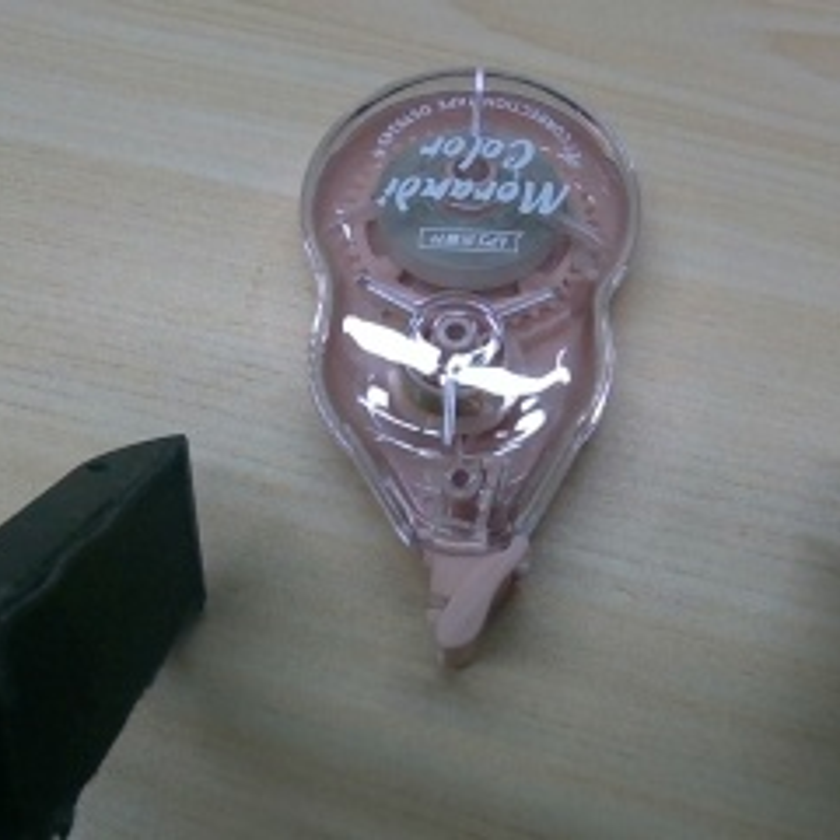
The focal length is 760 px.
[request] how wide would u say the pink correction tape dispenser @ <470, 187> is
Roughly is fine. Write numbers in words.
[reply] Four centimetres
[request] What's the camera depth reading for the pink correction tape dispenser @ <470, 187>? Roughly is fine. Write numbers in words.
[reply] Eleven centimetres
